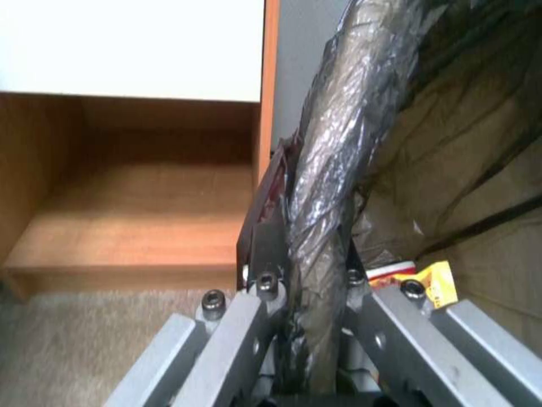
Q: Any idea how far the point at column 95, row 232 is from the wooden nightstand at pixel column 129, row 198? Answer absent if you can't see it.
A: Around 0.073 meters.
